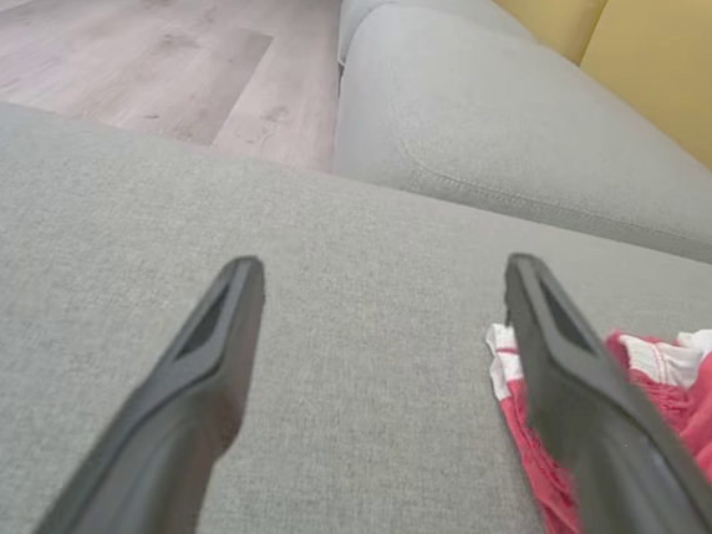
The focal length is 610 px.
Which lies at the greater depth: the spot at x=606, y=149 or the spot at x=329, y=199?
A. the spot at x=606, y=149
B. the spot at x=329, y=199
A. the spot at x=606, y=149
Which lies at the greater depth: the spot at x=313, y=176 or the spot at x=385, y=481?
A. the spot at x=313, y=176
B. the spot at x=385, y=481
A. the spot at x=313, y=176
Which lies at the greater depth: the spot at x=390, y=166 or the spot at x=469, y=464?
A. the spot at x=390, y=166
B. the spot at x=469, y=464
A. the spot at x=390, y=166
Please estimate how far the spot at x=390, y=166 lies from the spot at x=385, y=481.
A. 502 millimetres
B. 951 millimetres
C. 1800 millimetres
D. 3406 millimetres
A. 502 millimetres
